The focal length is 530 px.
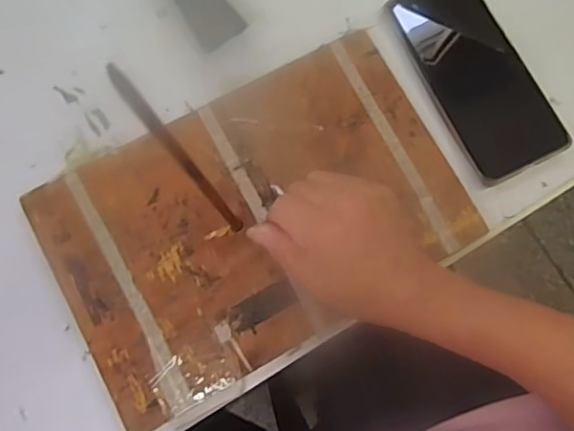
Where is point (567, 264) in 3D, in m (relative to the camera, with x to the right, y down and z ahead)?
(0.613, 0.107, 1.131)

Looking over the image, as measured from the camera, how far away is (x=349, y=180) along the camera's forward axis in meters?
0.332

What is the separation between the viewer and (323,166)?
1.228 feet

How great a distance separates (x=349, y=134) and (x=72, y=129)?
0.203 meters

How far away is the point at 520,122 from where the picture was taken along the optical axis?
38.1cm

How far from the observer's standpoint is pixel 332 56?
388mm

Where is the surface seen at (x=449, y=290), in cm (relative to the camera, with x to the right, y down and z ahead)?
(9.5, 4.3, 30.7)

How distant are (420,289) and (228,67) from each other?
0.217 m

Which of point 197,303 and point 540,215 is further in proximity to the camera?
point 540,215

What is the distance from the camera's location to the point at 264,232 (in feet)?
1.086

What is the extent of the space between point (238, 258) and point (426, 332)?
13.3cm

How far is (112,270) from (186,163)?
0.285 feet

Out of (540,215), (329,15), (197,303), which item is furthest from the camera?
(540,215)

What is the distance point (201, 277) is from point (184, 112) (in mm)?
124

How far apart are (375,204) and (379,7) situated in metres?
0.175

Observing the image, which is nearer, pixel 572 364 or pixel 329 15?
pixel 572 364

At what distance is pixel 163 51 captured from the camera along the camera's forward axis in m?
0.404

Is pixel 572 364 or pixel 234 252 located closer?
pixel 572 364

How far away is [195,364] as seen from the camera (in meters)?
0.353

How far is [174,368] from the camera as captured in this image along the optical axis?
0.353 meters

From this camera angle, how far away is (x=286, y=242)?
0.325 meters

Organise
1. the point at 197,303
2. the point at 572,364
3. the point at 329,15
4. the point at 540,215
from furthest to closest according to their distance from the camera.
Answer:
1. the point at 540,215
2. the point at 329,15
3. the point at 197,303
4. the point at 572,364

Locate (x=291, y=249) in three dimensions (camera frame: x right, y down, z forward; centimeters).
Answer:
(0.3, 2.1, 32.4)
